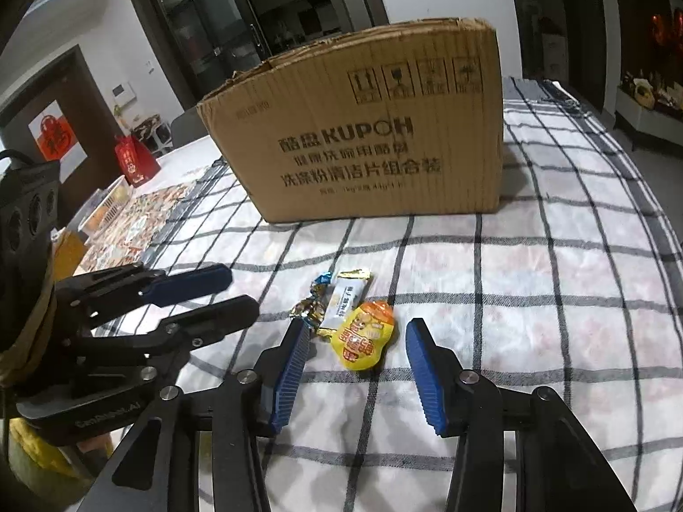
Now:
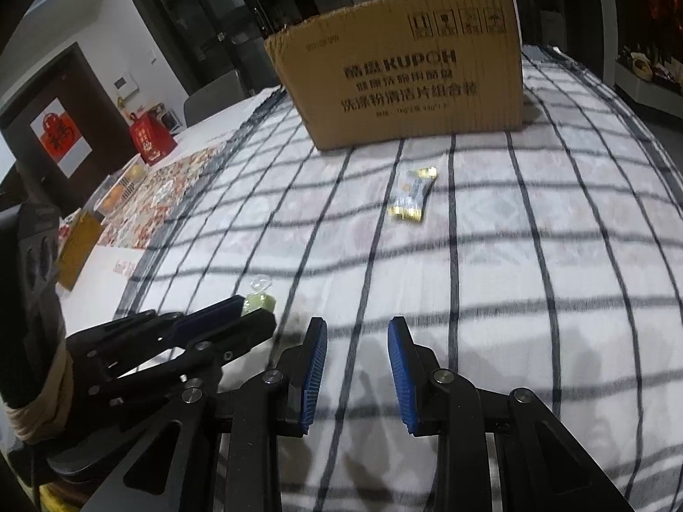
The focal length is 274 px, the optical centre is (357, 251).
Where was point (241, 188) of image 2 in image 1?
[194, 251]
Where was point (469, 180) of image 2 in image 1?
[414, 289]
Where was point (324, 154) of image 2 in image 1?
[271, 226]
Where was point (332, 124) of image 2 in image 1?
[275, 198]
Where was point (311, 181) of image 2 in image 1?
[253, 261]
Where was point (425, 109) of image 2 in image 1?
[375, 189]
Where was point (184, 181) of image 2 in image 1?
[154, 222]
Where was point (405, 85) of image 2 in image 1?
[350, 161]
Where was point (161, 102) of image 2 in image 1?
[157, 114]
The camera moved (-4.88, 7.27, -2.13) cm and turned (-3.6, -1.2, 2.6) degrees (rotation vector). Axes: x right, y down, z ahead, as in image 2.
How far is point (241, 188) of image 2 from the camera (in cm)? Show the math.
Match in image 1: (194, 251)
Lens distortion: too large to triangulate
Depth by eye ≈ 33.1 cm
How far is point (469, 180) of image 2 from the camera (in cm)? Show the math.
Match in image 1: (414, 289)
Lens distortion: too large to triangulate
Depth by eye ≈ 21.0 cm
